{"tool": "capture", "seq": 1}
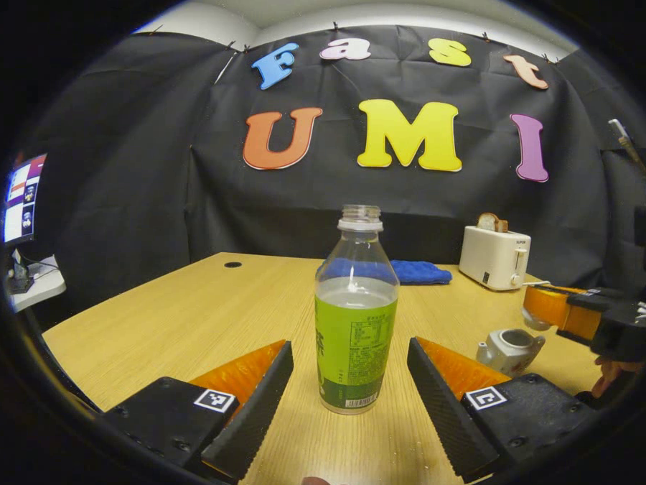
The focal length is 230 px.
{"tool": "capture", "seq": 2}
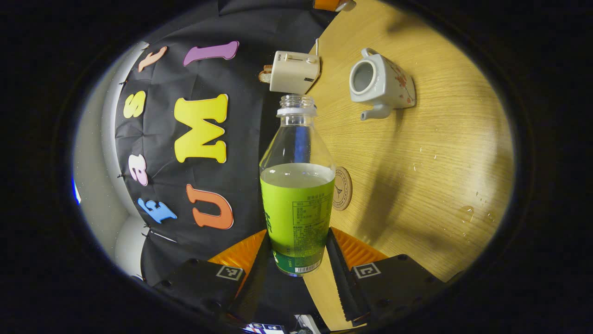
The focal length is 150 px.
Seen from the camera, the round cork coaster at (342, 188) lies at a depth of 10.0 in.
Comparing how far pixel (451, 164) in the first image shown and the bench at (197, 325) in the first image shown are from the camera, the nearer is the bench at (197, 325) in the first image shown.
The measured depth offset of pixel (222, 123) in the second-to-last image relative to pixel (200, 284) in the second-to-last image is 11.0 in.
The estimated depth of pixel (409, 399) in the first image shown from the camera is 6.1 in.
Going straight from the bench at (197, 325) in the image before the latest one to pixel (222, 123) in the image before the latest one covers 32.7 in.
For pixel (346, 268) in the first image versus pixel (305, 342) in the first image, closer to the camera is pixel (346, 268) in the first image.
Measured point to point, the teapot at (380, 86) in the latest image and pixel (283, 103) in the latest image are 3.2 in apart.
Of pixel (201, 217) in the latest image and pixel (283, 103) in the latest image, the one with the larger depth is pixel (201, 217) in the latest image.
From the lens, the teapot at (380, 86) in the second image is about 3.5 in away.
